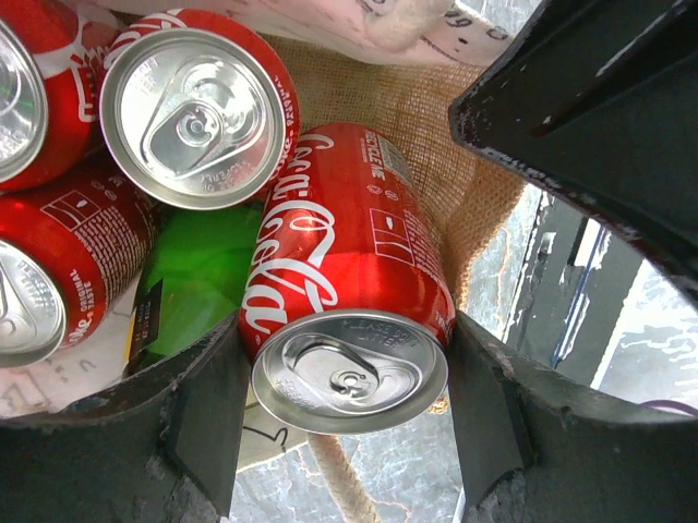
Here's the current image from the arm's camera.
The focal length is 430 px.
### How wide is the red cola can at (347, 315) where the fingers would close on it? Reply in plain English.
2.3 inches or so.

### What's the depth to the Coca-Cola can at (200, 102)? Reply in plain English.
The depth is 4.8 inches.

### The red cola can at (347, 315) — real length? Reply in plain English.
Around 4.4 inches, longest side.

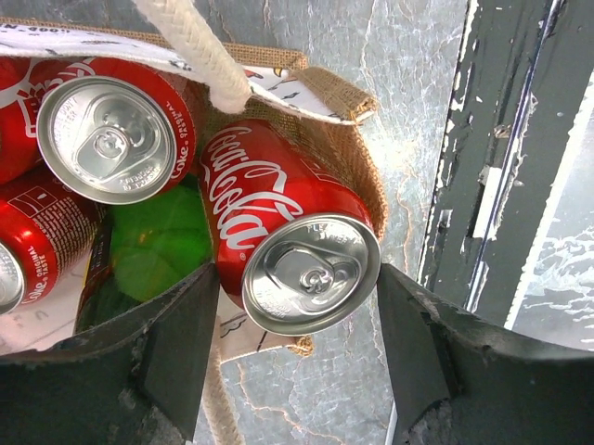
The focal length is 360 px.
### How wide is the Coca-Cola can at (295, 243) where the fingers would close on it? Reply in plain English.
2.4 inches or so.

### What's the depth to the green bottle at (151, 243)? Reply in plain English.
The depth is 6.8 inches.

